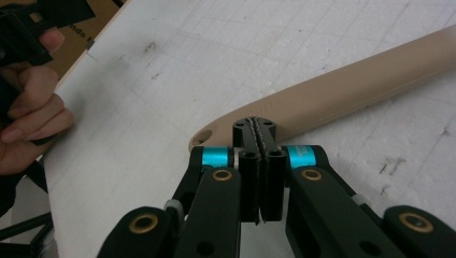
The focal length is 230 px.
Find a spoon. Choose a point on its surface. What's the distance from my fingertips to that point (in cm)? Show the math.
Where the fingertips would meet: at (246, 142), depth ~ 11.2 cm
Spoon: at (343, 81), depth ~ 9.9 cm
Forward = object depth - fingertip depth = 9.9 - 11.2 = -1.3 cm
Right of the fingertips ~ 4.0 cm
Down from the fingertips ~ -2.7 cm
Distance = sqrt(forward**2 + right**2 + down**2) = sqrt((-1.3)**2 + 4.0**2 + (-2.7)**2) = 5.0 cm
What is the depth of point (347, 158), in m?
0.095
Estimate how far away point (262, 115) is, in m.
0.100
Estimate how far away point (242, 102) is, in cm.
14.1
